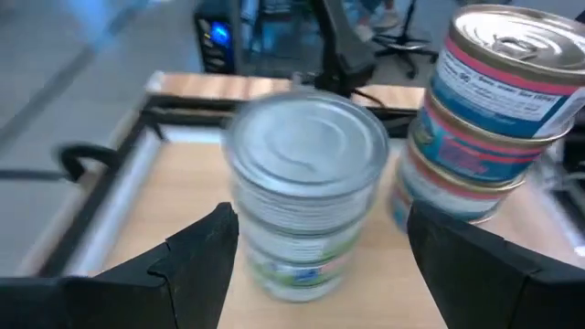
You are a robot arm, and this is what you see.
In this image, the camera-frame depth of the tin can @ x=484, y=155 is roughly 17.5 centimeters.
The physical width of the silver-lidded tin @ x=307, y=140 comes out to 7.8 centimeters.
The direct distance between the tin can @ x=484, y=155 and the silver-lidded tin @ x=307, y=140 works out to 11.1 centimeters.
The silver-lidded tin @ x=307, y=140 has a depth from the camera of 14.8 centimeters.
